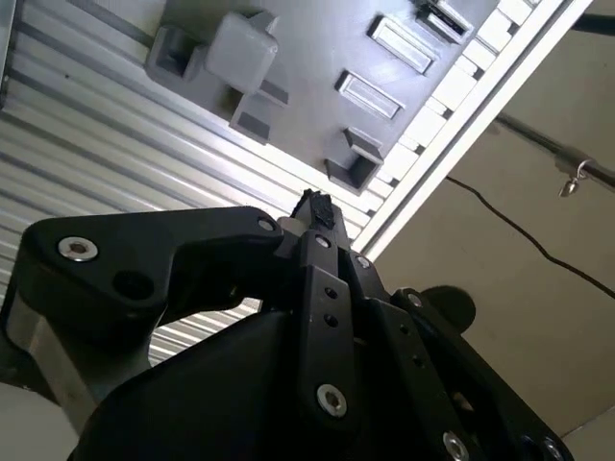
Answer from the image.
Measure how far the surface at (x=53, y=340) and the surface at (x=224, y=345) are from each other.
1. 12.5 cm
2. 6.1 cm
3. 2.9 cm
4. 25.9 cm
3

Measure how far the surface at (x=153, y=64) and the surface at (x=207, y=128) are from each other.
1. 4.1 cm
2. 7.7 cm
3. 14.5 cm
2

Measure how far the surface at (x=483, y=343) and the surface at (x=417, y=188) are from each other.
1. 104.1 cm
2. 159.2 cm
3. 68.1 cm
2

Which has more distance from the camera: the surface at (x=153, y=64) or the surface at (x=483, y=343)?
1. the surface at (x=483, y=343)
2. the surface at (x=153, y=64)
1

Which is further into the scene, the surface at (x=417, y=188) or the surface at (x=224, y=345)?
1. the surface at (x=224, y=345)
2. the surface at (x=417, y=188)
2

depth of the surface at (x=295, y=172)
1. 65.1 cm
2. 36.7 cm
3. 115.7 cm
2

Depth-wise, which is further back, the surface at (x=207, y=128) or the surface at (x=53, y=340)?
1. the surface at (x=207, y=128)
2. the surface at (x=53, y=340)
1

